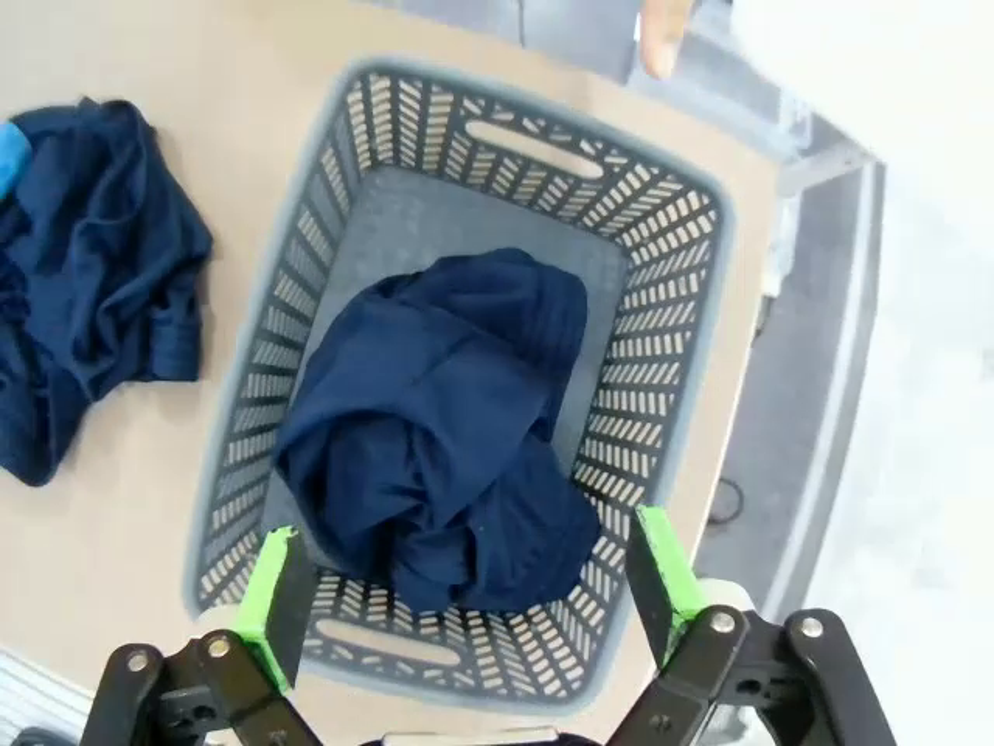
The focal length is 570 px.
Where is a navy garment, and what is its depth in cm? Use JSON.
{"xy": [415, 459], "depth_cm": 24.3}
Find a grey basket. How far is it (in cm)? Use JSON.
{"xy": [401, 115], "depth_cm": 29.5}
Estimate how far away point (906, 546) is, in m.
1.088
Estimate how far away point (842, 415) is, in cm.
141.3
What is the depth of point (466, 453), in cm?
23.4
